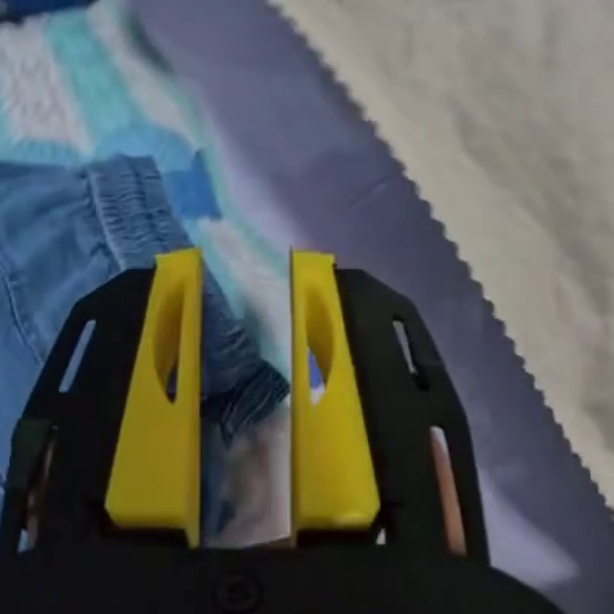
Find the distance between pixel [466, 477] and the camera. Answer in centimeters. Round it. 7 centimeters
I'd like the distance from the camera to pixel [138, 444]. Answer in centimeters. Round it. 7 centimeters
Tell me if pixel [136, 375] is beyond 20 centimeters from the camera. No
